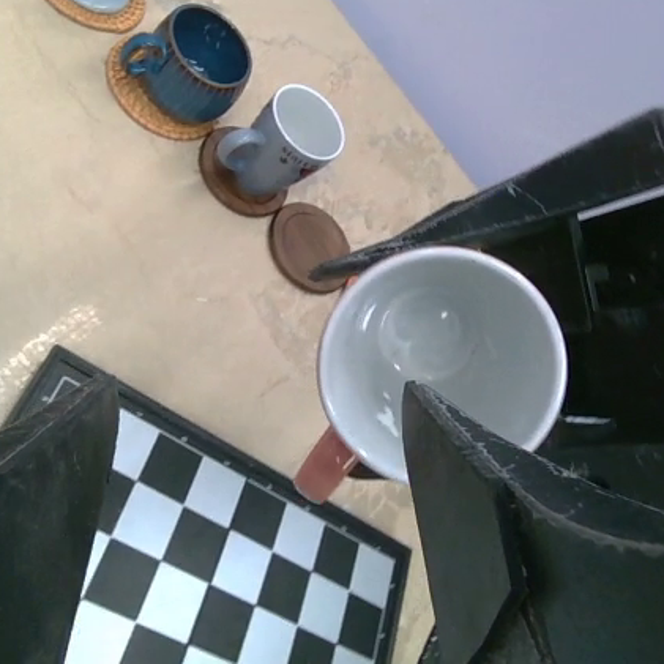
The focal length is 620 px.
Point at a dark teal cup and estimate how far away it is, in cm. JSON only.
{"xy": [172, 73], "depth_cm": 47.7}
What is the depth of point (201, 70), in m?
0.535
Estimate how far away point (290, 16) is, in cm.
68.2
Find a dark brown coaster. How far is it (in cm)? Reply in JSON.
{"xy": [305, 234], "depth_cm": 56.5}
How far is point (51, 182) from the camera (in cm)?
44.7
